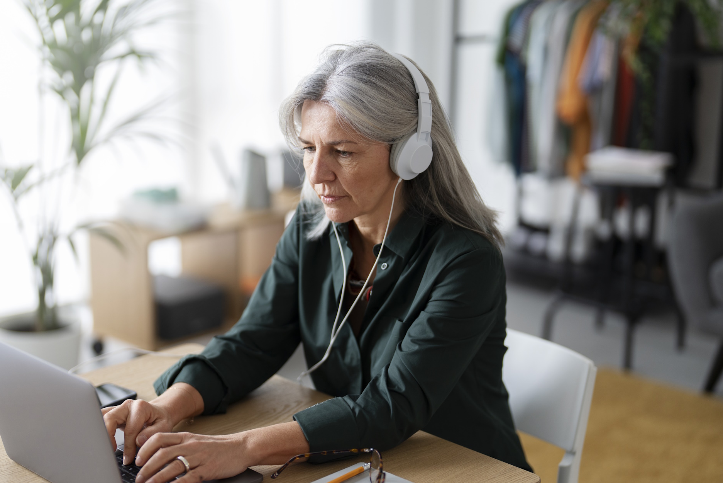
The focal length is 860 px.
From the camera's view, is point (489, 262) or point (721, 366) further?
point (721, 366)

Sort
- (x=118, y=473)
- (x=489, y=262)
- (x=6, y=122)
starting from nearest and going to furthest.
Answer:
1. (x=118, y=473)
2. (x=489, y=262)
3. (x=6, y=122)

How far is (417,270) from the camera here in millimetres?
1447

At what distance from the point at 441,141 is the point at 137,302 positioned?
2016mm

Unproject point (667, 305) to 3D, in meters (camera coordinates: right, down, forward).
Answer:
(1.43, 0.30, 4.06)

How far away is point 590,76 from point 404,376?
9.26 ft

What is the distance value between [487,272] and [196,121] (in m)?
3.15

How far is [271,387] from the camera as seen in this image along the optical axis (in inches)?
58.9

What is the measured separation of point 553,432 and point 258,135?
3224 millimetres

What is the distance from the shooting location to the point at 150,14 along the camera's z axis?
392 cm

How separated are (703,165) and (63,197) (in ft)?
9.87

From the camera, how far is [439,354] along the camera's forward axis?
4.29 ft

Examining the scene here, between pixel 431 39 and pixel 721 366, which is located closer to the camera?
pixel 721 366

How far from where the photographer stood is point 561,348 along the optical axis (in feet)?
4.96

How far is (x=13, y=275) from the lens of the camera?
12.1 feet

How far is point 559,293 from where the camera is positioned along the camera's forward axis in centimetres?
356

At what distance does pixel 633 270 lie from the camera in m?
3.66

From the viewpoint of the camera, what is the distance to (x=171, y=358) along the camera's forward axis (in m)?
1.57

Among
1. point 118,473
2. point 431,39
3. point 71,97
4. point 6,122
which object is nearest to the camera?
point 118,473

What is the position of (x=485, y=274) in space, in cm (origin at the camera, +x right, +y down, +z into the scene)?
(20, 5, 137)

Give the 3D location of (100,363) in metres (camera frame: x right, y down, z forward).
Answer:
(-1.03, 0.48, 3.38)

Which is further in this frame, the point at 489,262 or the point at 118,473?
the point at 489,262

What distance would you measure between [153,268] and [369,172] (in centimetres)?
302
